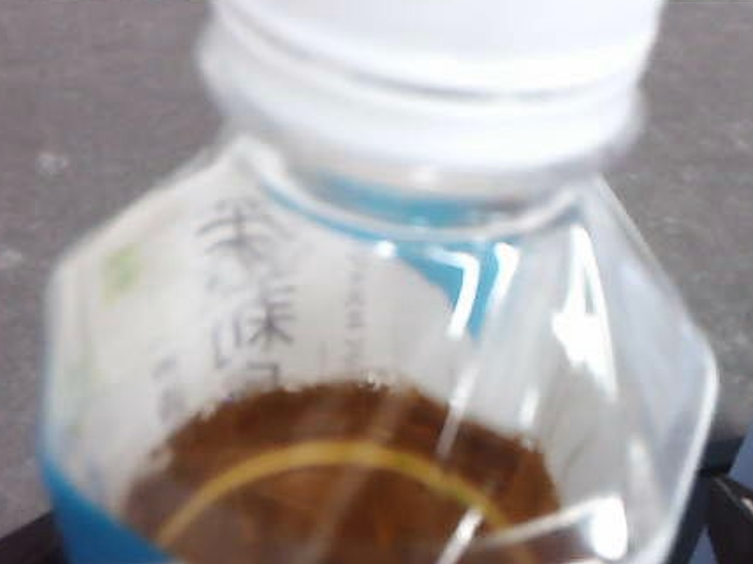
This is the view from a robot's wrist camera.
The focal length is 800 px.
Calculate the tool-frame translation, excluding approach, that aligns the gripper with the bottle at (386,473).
Shift 0.007 m to the left and 0.022 m down.
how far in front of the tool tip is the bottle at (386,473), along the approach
Estimated 0.045 m.
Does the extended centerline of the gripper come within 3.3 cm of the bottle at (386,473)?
Yes
